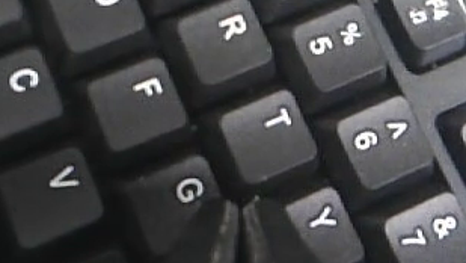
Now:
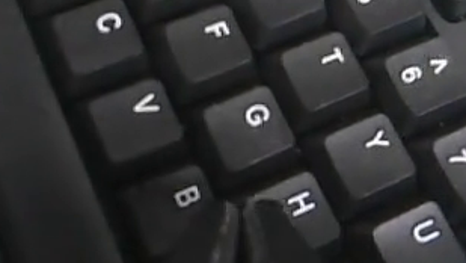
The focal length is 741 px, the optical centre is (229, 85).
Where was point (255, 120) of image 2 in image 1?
[187, 195]
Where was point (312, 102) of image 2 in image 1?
[253, 173]
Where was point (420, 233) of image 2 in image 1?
out of view
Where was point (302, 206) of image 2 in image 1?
out of view
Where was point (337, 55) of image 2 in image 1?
[283, 117]
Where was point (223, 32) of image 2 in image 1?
[155, 90]
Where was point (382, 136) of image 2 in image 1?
[328, 214]
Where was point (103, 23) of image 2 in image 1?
[17, 81]
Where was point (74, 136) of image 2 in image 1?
out of view
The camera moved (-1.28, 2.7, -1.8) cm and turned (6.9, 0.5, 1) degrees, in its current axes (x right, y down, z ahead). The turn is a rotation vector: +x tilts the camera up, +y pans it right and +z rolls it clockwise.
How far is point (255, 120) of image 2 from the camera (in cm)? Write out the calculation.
Match in image 1: (187, 195)
Lens distortion: small
With the camera's turn undone = (187, 195) rotated by (-6.9, -0.5, -1) degrees = (182, 289)
Parallax in y = 289 - 120 = 169 px
Pixels from centre = 289 - 85 = 204 px
Depth = (focal length * move down - pixels from centre * move ahead) / parallax = (741 * 2.7 - 204 * (-1.8)) / 169 = (2000.7 - (-367.2)) / 169 = 2367.9 / 169 = 14.0 cm
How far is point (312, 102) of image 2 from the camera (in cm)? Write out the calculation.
Match in image 1: (253, 173)
Lens distortion: small
With the camera's turn undone = (253, 173) rotated by (-6.9, -0.5, -1) degrees = (249, 265)
Parallax in y = 265 - 102 = 163 px
Pixels from centre = 265 - 85 = 180 px
Depth = (focal length * move down - pixels from centre * move ahead) / parallax = (741 * 2.7 - 180 * (-1.8)) / 163 = (2000.7 - (-324)) / 163 = 2324.7 / 163 = 14.3 cm
